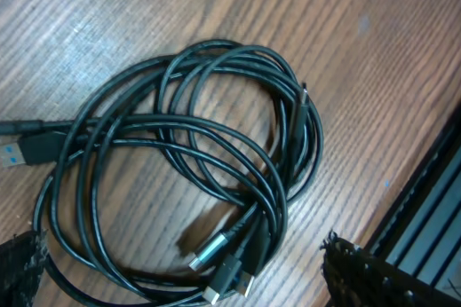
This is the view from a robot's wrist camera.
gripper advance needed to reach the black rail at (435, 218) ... 95 millimeters
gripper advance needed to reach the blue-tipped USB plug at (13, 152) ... 69 millimeters
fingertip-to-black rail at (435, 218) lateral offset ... 182 millimeters right
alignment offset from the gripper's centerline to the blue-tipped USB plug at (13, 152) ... 95 millimeters left, 1 millimeter up
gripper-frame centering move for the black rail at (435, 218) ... 182 millimeters right; 67 millimeters down
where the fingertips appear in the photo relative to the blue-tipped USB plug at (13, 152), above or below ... below
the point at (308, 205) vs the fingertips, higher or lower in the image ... higher
